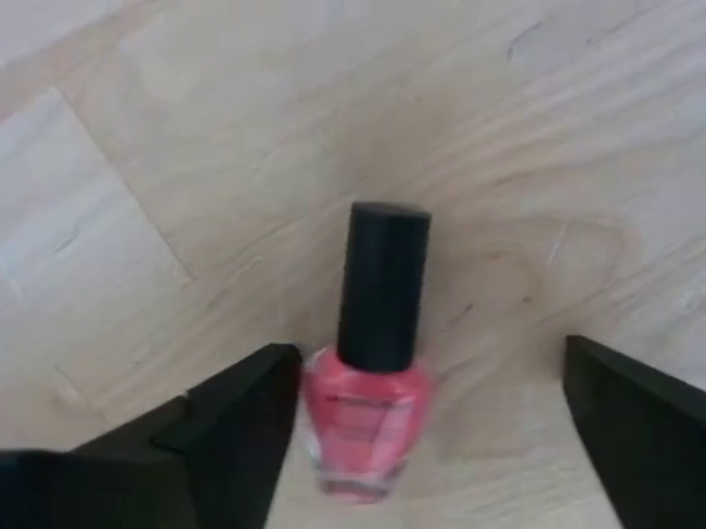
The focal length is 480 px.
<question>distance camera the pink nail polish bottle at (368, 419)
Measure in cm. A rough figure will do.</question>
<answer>The pink nail polish bottle at (368, 419) appears at a camera distance of 9 centimeters.</answer>
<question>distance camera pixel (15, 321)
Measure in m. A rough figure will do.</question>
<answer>The camera sees pixel (15, 321) at a depth of 0.10 meters.</answer>
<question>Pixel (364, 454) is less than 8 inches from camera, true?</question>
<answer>Yep</answer>
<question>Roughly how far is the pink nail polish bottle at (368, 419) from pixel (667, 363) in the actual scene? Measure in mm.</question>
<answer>distance from the pink nail polish bottle at (368, 419) to pixel (667, 363) is roughly 61 millimeters</answer>
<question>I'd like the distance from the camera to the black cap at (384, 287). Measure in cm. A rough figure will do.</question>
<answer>The depth of the black cap at (384, 287) is 8 centimeters.</answer>
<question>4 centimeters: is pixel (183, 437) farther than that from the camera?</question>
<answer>Yep</answer>
